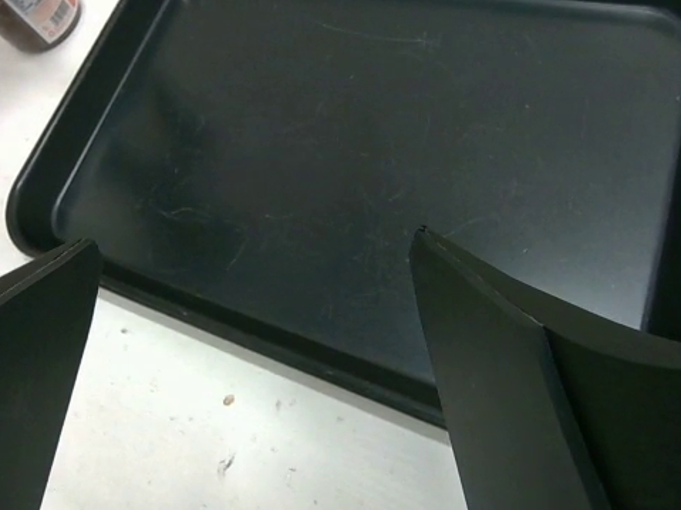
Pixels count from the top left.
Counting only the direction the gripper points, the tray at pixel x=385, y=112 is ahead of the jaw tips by 0.138 meters.
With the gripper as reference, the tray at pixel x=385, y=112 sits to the right.
